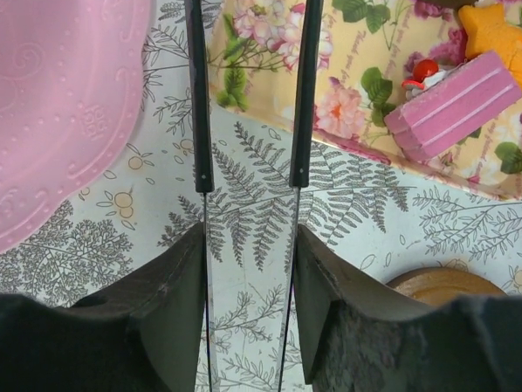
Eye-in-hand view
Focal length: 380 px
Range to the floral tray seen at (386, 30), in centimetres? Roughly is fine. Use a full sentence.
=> The estimated depth of the floral tray seen at (386, 30) from the camera is 23 centimetres.
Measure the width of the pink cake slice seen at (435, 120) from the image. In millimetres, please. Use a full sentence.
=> To grasp the pink cake slice seen at (435, 120), the gripper must open about 33 millimetres.
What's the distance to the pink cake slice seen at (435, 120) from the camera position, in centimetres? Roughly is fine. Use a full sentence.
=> Relative to the camera, the pink cake slice seen at (435, 120) sits at a depth of 21 centimetres.
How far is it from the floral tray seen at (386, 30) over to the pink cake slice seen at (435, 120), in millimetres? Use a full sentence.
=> The segment joining the floral tray seen at (386, 30) and the pink cake slice seen at (435, 120) has a length of 69 millimetres.
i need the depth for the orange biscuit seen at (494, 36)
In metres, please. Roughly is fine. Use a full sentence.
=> From the viewpoint of this photo, the orange biscuit seen at (494, 36) is 0.22 metres away.
